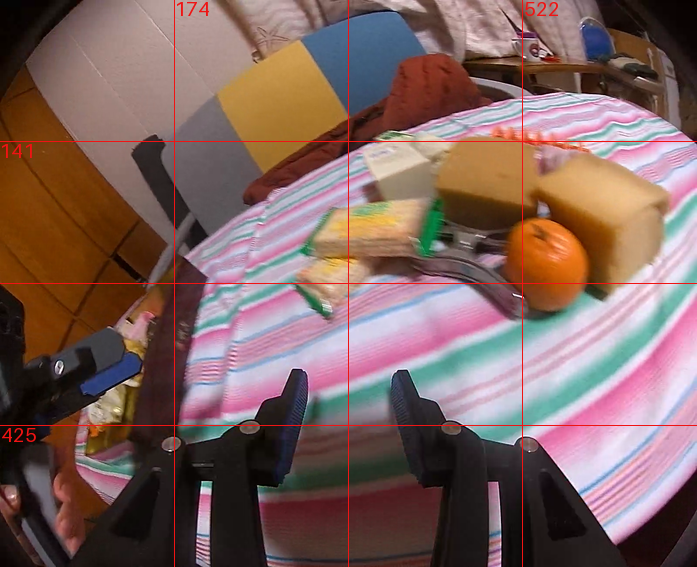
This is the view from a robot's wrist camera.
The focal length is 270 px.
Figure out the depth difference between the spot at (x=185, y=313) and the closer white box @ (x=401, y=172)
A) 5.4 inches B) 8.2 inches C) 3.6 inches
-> C) 3.6 inches
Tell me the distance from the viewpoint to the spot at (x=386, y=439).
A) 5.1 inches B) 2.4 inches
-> A) 5.1 inches
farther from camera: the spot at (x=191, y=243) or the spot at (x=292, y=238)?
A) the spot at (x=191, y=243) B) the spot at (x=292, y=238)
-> A) the spot at (x=191, y=243)
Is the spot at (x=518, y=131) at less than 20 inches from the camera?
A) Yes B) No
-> A) Yes
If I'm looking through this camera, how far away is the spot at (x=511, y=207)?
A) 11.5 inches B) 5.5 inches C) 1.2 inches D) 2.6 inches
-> B) 5.5 inches
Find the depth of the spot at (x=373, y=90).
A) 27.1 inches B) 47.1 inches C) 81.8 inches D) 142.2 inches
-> A) 27.1 inches
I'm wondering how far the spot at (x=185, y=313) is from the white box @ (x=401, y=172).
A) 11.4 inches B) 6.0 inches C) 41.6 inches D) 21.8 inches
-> A) 11.4 inches
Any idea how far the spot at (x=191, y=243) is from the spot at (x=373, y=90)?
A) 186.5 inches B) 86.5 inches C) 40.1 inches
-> C) 40.1 inches
